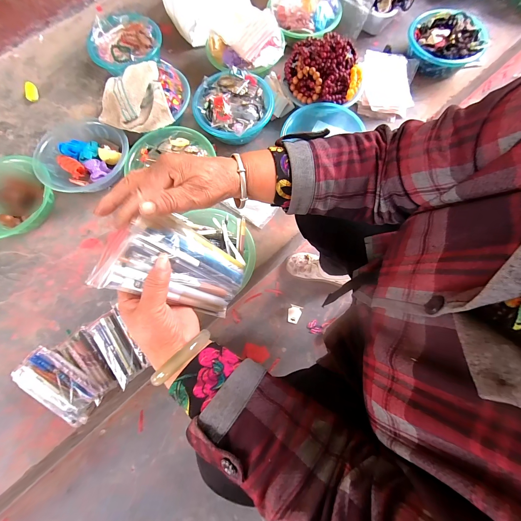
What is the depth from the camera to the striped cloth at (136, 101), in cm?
65.5
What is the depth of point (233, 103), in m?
0.647
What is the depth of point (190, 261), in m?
0.271
